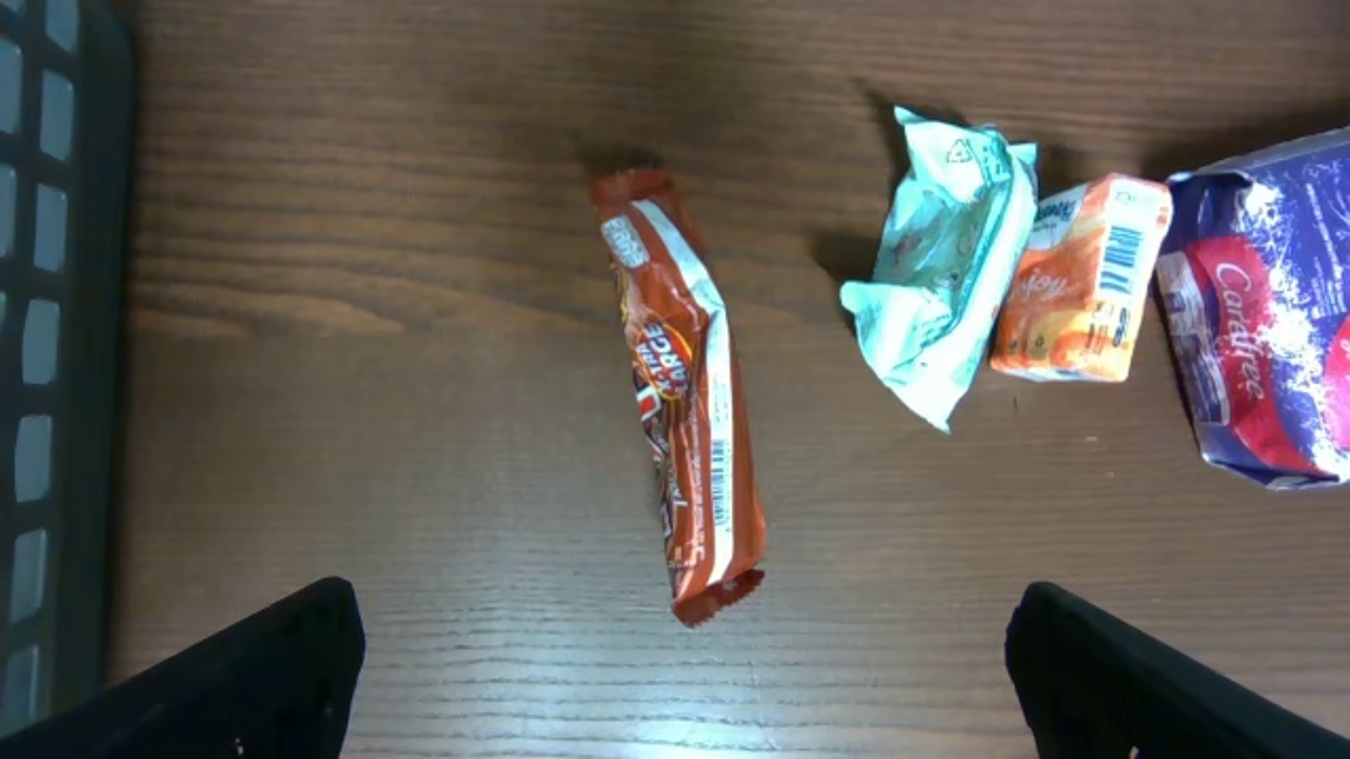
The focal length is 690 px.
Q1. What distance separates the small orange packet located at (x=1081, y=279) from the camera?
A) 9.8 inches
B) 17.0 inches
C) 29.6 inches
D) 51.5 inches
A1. A

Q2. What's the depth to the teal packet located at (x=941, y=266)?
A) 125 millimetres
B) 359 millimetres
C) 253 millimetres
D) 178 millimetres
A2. C

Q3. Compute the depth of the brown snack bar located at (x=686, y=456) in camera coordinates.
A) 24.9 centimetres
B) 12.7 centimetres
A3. A

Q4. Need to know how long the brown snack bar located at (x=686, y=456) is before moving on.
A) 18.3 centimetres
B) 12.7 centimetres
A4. A

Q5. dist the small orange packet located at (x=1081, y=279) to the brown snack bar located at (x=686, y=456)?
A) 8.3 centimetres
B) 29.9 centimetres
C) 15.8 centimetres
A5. C

